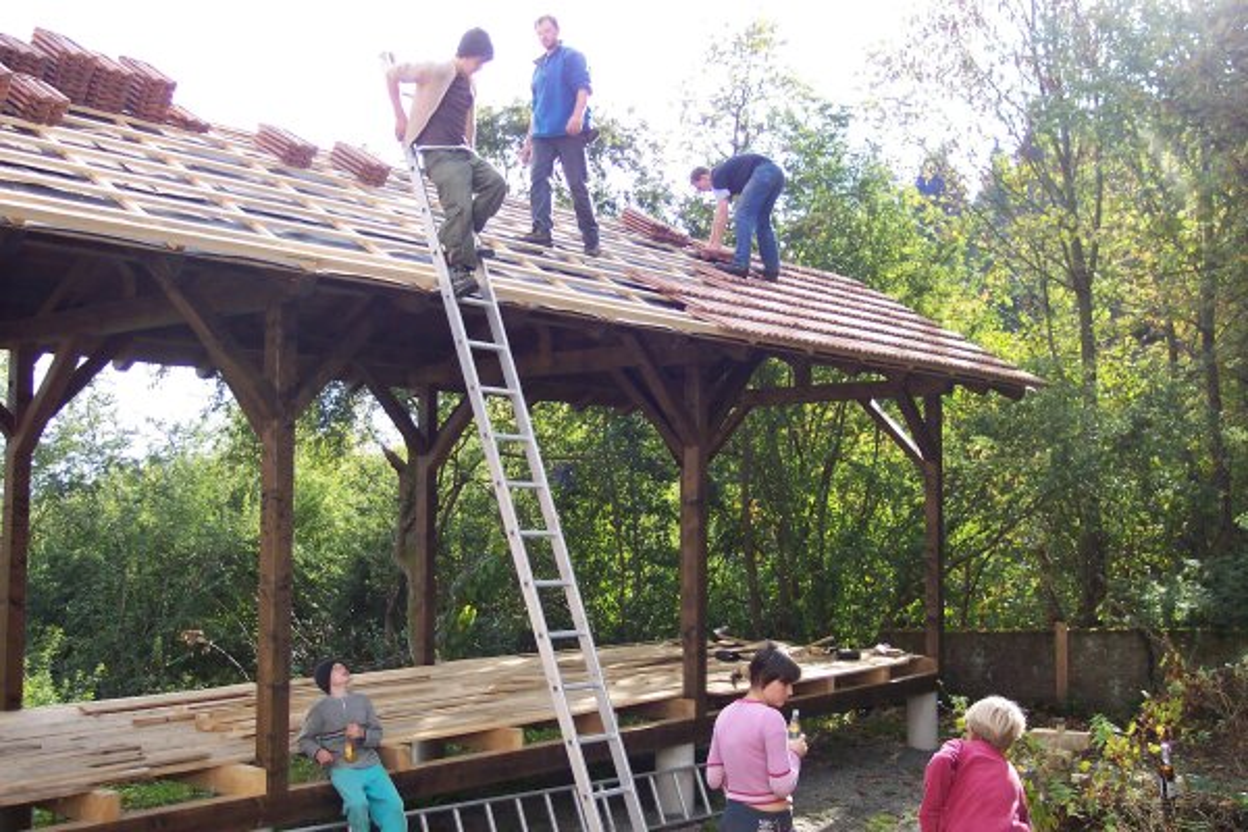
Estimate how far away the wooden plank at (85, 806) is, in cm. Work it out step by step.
Edge pixels: (48, 807), (121, 800)
Real size ≈ 30.9 cm
Apparent size = √((121 - 48)² + (807 - 800)²) = 73 px
Focal length ≈ 1380 px
Distance = focal length × real size / apparent size = 1380 × 30.9 / 73 = 584.1 cm
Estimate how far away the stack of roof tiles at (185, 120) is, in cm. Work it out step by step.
Edge pixels: (166, 112), (211, 128)
Real size ≈ 33.5 cm
Apparent size = √((211 - 166)² + (128 - 112)²) = 48 px
Distance = focal length × real size / apparent size = 1380 × 33.5 / 48 = 963.1 cm
